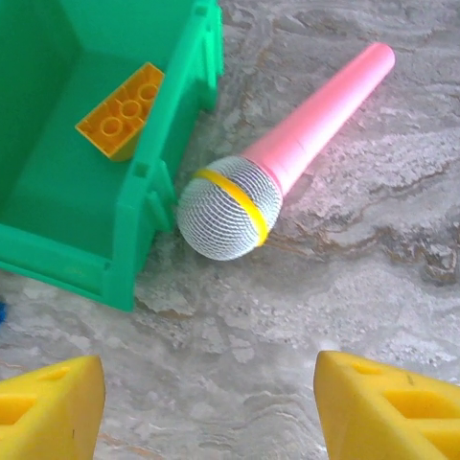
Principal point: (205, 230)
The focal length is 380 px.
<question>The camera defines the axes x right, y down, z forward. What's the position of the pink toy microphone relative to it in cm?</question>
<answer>(4.0, -3.6, 19.8)</answer>
